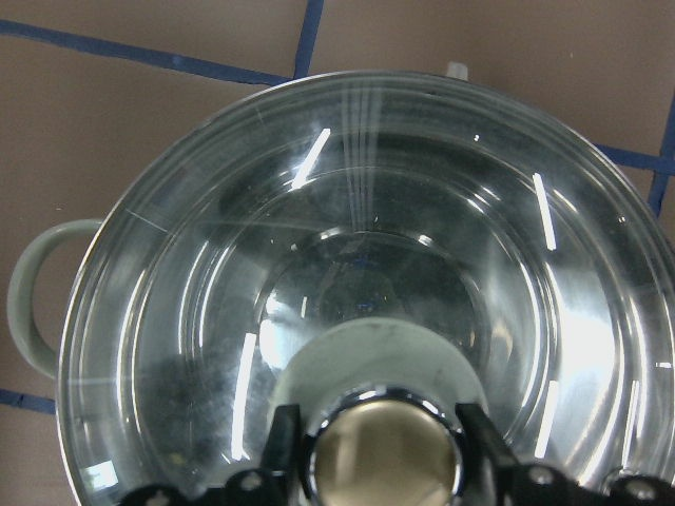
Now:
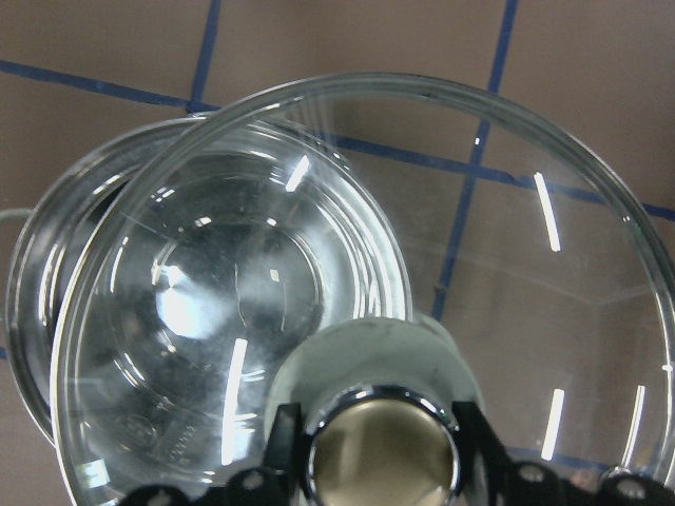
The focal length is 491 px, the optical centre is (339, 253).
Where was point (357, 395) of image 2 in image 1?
moved
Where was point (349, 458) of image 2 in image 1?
moved
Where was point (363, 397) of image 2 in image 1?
moved
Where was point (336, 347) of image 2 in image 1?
moved
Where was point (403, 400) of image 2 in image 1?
moved
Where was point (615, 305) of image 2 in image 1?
out of view
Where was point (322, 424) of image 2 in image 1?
moved
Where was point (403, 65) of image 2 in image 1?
[573, 28]
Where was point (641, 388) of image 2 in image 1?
out of view
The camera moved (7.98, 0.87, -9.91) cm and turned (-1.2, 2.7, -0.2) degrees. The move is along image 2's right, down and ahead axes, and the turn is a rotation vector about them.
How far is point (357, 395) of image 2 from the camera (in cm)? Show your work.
Match in image 1: it moved, so can't triangulate
Estimated depth ≈ 13.6 cm
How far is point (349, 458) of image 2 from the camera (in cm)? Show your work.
Match in image 1: it moved, so can't triangulate
Estimated depth ≈ 13.1 cm
